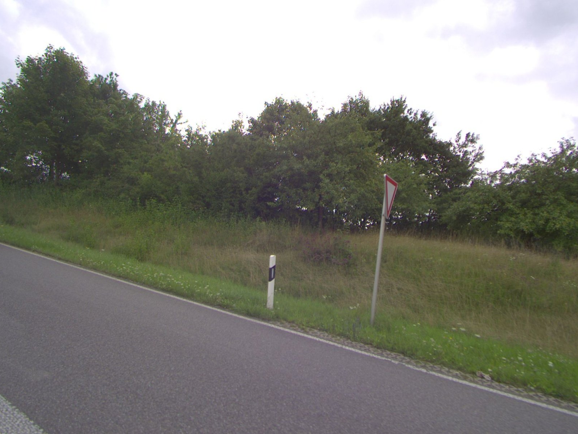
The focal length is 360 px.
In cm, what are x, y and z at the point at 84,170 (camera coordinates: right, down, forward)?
(-1322, -287, 2305)

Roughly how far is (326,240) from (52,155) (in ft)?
66.2

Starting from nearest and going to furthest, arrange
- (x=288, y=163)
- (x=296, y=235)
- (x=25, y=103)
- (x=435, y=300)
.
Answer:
(x=435, y=300), (x=296, y=235), (x=288, y=163), (x=25, y=103)

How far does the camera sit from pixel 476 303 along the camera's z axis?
9520mm

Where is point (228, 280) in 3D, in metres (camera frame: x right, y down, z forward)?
(-1.81, 1.80, 10.49)

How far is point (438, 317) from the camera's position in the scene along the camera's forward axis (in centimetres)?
833

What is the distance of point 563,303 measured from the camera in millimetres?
9580

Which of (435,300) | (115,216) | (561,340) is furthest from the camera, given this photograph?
(115,216)

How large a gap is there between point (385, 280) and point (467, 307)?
218 centimetres

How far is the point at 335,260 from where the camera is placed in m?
11.4

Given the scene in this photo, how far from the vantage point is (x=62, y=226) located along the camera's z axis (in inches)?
673

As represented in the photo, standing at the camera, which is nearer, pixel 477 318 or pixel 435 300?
pixel 477 318

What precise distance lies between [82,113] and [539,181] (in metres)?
26.2

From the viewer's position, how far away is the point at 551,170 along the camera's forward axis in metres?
17.6

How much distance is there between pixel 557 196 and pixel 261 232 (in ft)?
45.6

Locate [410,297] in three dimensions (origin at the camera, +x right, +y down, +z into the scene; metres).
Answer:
(3.20, 2.04, 9.36)

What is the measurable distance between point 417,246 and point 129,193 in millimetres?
15084

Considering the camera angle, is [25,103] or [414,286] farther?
[25,103]

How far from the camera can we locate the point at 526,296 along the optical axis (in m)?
9.77

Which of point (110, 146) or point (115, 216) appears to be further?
point (110, 146)

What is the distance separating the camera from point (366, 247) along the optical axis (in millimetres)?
13032

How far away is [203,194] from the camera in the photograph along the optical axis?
17800 millimetres

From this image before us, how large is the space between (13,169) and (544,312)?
31542mm
